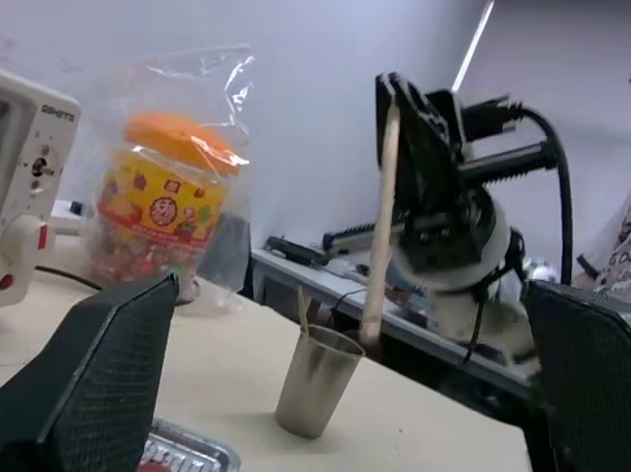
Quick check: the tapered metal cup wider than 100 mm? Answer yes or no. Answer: no
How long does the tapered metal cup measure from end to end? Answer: about 97 mm
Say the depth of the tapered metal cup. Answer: about 432 mm
